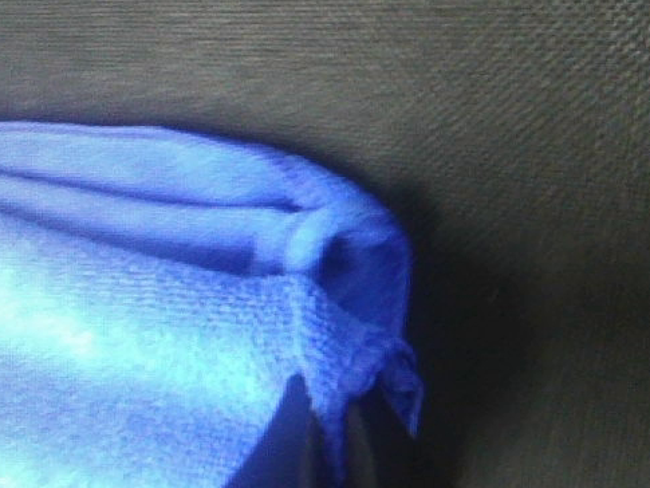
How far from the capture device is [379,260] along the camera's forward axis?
0.435ft

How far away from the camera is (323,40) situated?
0.14m

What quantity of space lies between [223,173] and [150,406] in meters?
0.06

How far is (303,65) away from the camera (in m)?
0.14

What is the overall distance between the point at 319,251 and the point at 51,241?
0.07m

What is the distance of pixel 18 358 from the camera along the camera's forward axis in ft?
0.56

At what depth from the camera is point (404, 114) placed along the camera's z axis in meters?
0.13

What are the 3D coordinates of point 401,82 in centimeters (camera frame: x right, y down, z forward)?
(1.5, -3.1, 13.1)

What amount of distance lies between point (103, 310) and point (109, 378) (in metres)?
0.02

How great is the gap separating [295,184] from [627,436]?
7.9 cm

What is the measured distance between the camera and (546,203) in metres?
0.12

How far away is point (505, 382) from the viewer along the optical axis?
0.13 meters

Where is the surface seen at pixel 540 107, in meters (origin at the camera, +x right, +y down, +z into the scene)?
(0.039, -0.025, 0.122)

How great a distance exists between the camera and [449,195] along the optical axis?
0.13m

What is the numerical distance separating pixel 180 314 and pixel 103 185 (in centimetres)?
3.9

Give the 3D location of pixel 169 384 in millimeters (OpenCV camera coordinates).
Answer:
(-35, 31, 151)

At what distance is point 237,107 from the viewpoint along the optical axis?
0.478 feet
